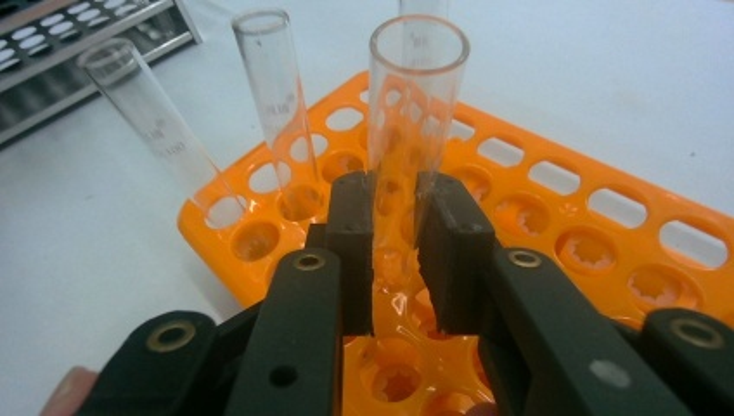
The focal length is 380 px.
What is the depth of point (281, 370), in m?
0.051
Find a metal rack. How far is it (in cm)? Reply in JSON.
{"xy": [52, 28], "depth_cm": 29.1}
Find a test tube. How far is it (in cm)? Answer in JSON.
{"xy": [113, 65], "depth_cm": 9.9}
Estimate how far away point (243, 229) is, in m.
0.143
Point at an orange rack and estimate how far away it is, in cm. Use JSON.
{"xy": [637, 243], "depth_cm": 11.8}
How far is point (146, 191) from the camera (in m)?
0.236
